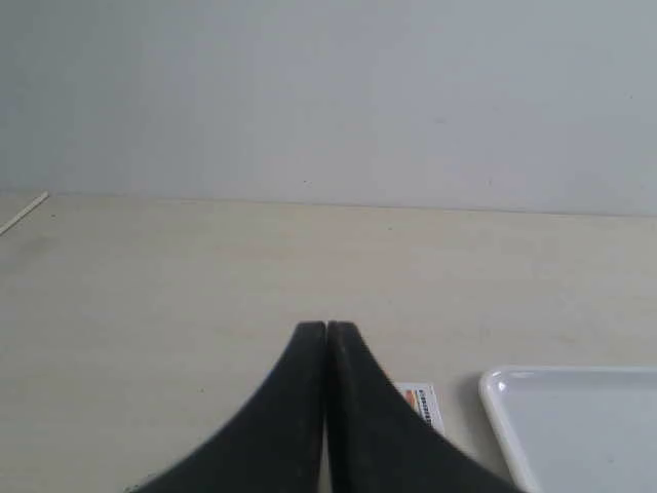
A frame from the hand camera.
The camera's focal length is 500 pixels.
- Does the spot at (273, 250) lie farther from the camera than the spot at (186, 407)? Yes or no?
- Yes
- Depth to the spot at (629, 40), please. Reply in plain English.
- Relative to the camera, the spot at (629, 40) sits at a depth of 58.4 centimeters.
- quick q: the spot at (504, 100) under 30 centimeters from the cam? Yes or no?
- No
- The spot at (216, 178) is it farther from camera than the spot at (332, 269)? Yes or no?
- Yes
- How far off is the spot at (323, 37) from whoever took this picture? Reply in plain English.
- The estimated depth of the spot at (323, 37) from the camera is 57.1 centimeters.
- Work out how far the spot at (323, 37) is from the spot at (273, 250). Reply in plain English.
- Going straight from the spot at (323, 37) to the spot at (273, 250) covers 24.7 centimeters.
